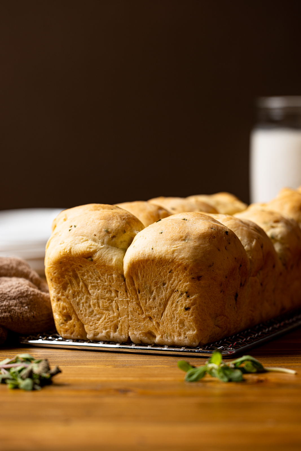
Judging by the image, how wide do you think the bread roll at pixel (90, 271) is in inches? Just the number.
2.3
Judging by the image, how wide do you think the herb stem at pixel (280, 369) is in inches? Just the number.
0.1
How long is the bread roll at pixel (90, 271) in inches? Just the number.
4.1
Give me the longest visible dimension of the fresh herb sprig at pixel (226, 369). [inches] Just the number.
3.0
